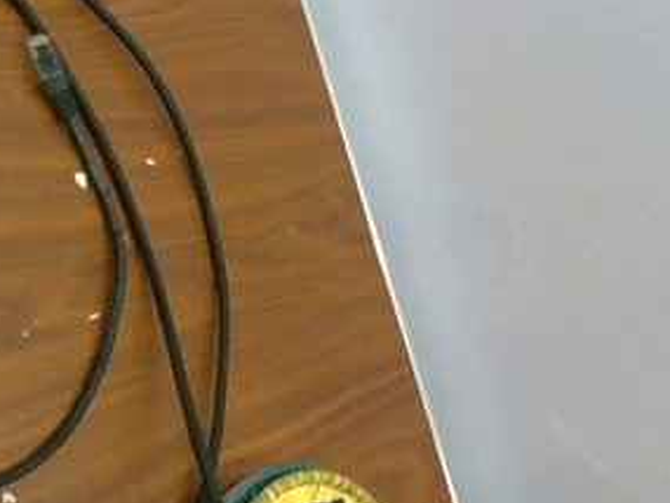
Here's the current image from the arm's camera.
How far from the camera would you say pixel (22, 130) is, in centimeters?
50.3

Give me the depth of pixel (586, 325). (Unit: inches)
28.2

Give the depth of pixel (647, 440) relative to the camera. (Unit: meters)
0.696

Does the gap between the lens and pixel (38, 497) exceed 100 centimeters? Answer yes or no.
No.

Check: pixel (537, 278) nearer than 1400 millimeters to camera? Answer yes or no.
Yes.

